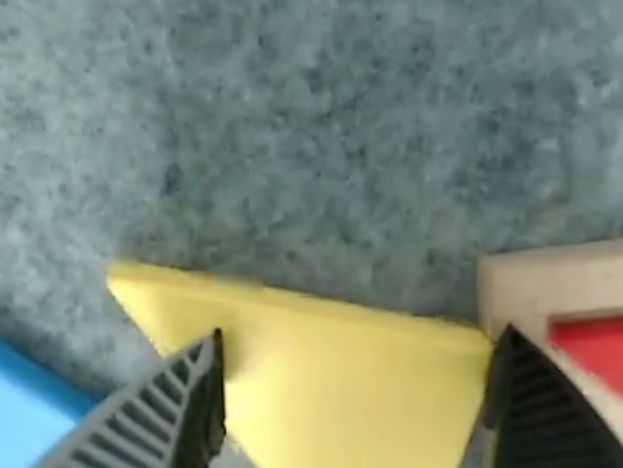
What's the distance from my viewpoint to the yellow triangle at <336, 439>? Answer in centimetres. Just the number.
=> 13.5
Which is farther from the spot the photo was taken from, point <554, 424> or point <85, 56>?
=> point <85, 56>
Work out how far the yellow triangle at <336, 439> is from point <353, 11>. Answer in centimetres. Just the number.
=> 7.9
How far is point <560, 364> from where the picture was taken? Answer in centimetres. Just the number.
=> 12.9
